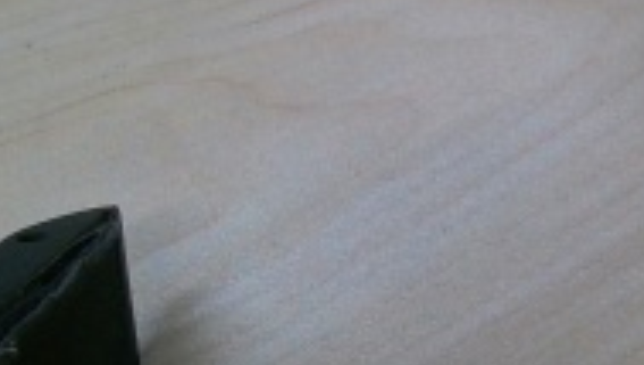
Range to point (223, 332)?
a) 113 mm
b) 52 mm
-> a
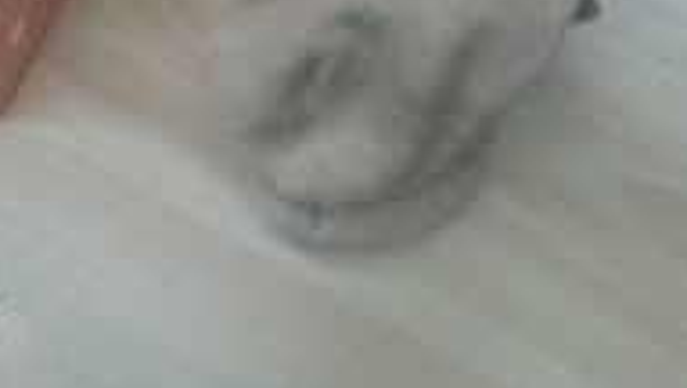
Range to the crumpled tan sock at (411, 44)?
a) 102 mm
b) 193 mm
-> b
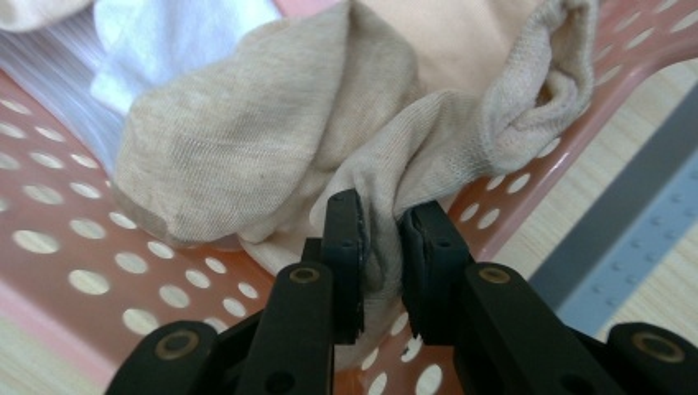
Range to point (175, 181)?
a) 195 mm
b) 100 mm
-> b
